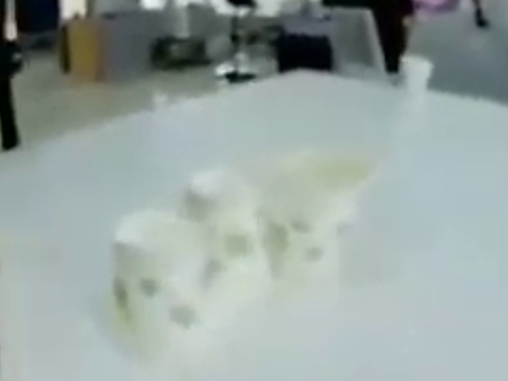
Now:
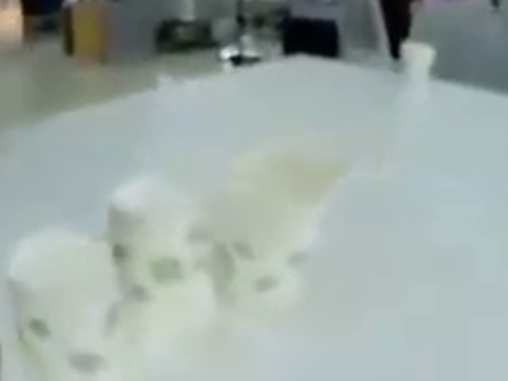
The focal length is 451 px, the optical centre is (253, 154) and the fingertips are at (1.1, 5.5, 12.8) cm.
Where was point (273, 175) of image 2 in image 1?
[314, 170]
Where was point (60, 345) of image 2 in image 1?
[162, 302]
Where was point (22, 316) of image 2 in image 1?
[130, 276]
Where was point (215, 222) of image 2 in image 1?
[272, 207]
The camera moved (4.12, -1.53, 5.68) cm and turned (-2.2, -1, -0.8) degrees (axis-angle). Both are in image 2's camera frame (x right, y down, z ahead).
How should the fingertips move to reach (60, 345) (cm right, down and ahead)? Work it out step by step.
In image 1: (162, 302)
Lens distortion: too large to triangulate
Depth ≈ 18.0 cm
Right of the camera ≈ -8.8 cm
Down from the camera ≈ 8.8 cm
From the fingertips = (right, down, depth) - fingertips = (-8.8, 8.8, 18.0) - (1.1, 5.5, 12.8) = (-9.9, 3.3, 5.2) cm
Between the fingers? no
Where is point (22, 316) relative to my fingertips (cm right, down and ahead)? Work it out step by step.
In image 1: (130, 276)
Lens distortion: too large to triangulate
Depth ≈ 18.2 cm
Right of the camera ≈ -10.9 cm
Down from the camera ≈ 7.6 cm
From the fingertips = (right, down, depth) - fingertips = (-10.9, 7.6, 18.2) - (1.1, 5.5, 12.8) = (-12.0, 2.1, 5.4) cm
Between the fingers? no
